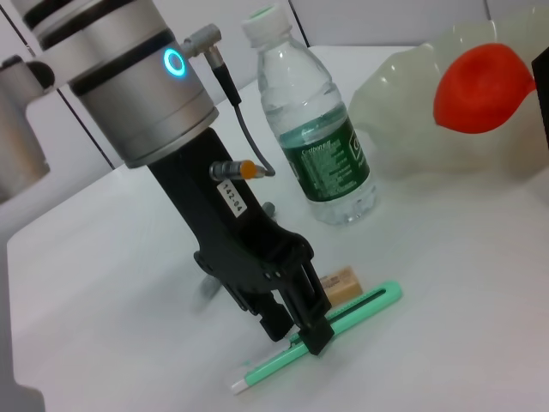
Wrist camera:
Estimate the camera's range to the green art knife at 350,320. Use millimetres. Maybe 337 millimetres.
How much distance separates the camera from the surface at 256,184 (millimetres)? It's about 571 millimetres away.
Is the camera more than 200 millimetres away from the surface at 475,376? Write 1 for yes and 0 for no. 1
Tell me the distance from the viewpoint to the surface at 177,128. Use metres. About 0.248 metres from the camera.
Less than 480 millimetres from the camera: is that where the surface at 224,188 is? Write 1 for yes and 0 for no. 1
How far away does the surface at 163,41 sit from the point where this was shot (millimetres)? Roughly 244 millimetres.
